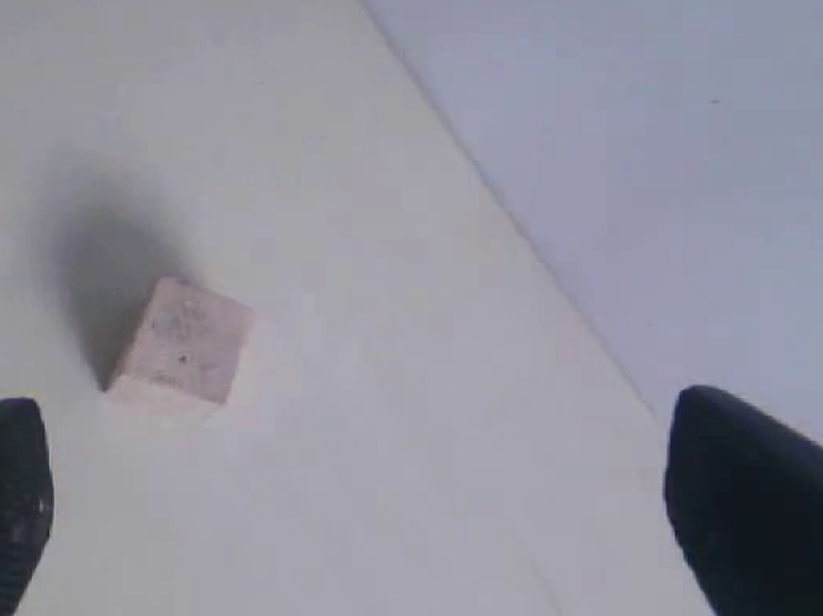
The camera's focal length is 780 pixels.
What's the actual width across the large pale wood cube at pixel (180, 362) (cm)? Digits only.
4.9
Tell me how far into the scene the large pale wood cube at pixel (180, 362) sits, measured from the camera. Measure in cm. Digits only.
36.1
